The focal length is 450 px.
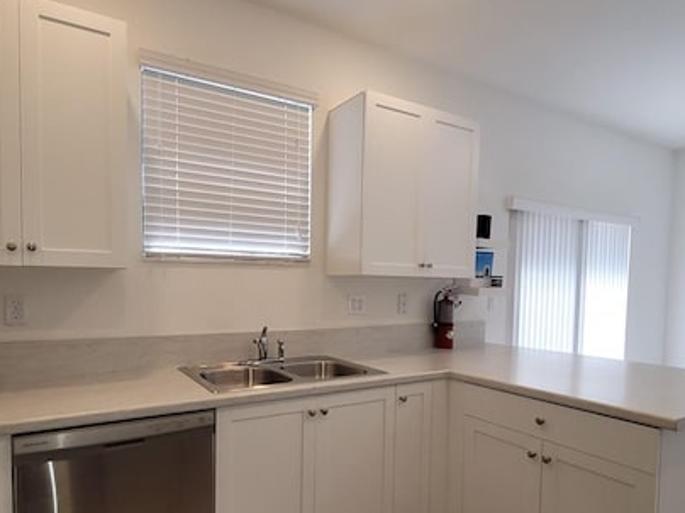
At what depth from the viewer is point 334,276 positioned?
260cm

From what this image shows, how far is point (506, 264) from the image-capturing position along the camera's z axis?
3448 mm

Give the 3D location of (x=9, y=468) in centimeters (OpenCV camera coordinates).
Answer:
(-100, 64, 120)

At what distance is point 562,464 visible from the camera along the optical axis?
174 centimetres

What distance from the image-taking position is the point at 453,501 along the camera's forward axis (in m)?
2.16

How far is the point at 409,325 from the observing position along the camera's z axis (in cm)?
285

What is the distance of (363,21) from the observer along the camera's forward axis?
2.58 m

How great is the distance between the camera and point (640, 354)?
464 centimetres

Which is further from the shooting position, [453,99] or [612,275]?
[612,275]

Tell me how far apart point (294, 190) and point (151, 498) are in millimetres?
1657

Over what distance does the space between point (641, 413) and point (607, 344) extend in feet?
10.2

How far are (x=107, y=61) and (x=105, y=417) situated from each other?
1314 millimetres

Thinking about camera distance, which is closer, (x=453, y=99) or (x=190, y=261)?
(x=190, y=261)

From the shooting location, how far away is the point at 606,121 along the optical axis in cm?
418

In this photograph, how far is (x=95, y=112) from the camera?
1674 millimetres

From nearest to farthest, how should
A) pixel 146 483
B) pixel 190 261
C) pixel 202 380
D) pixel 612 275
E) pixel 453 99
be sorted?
1. pixel 146 483
2. pixel 202 380
3. pixel 190 261
4. pixel 453 99
5. pixel 612 275

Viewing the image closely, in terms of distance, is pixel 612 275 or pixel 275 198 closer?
pixel 275 198

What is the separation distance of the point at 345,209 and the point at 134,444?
1546 millimetres

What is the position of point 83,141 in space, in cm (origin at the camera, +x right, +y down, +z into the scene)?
(-97, -42, 165)

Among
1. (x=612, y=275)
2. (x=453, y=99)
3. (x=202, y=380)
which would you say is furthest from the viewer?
(x=612, y=275)

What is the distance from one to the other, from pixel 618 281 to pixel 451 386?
118 inches

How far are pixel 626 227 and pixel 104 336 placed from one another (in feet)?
14.9

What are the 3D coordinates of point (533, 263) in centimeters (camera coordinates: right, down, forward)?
(146, 8, 367)
